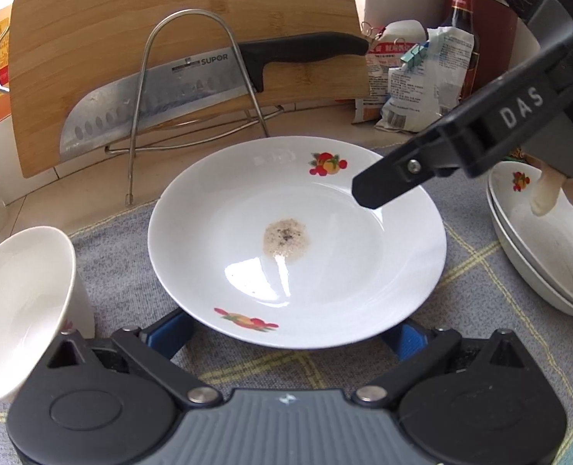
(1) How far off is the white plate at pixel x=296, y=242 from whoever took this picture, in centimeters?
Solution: 18.9 cm
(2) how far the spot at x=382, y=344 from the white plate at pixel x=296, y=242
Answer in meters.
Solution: 0.085 m
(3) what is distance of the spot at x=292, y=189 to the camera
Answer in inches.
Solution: 8.9 in
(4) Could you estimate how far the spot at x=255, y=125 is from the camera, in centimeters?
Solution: 33.2 cm
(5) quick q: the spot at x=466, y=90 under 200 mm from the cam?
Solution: no
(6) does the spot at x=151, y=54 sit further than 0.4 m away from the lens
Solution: no
